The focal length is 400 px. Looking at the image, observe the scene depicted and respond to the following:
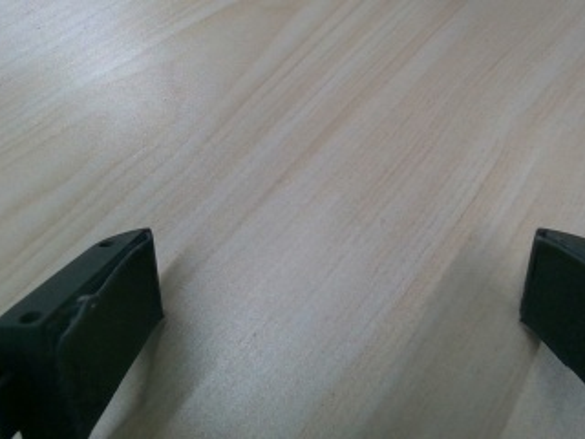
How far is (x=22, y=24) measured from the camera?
0.156 meters

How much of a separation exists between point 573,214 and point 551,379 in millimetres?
47

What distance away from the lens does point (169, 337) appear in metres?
0.099

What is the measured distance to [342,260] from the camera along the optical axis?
0.107 meters

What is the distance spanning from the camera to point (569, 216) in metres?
0.110

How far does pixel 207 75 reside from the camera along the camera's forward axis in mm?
140

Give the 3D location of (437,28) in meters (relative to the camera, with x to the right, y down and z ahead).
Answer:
(0.055, -0.072, 0.148)

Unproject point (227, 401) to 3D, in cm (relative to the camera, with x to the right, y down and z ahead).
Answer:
(-1.5, 4.2, 9.2)

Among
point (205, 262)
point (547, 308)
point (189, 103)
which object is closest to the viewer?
point (547, 308)

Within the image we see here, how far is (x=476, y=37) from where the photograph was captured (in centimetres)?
14.5

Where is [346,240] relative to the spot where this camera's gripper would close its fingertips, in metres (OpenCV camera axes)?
(0.003, -0.002, -0.004)

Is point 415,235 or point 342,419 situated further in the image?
point 415,235

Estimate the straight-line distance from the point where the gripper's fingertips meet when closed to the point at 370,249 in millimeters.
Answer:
11

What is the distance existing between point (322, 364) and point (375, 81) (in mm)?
95

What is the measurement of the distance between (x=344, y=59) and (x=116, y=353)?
0.389 ft

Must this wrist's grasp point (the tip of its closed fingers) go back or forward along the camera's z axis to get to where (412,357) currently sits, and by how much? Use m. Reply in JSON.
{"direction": "back", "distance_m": 0.018}

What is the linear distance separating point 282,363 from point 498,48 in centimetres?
13.2

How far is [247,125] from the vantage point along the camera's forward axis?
0.129 m

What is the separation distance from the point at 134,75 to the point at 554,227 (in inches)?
5.65

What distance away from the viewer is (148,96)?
137 millimetres

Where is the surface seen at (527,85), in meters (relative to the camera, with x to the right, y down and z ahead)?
(0.080, -0.046, 0.133)

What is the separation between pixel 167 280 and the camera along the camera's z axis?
10.6cm

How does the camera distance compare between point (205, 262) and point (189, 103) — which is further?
point (189, 103)

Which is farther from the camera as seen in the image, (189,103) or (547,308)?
(189,103)

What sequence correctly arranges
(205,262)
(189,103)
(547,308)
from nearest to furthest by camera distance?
(547,308), (205,262), (189,103)

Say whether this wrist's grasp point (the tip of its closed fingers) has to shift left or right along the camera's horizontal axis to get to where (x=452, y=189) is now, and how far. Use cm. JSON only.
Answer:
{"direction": "right", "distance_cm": 3.5}

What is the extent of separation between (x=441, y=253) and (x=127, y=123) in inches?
4.17
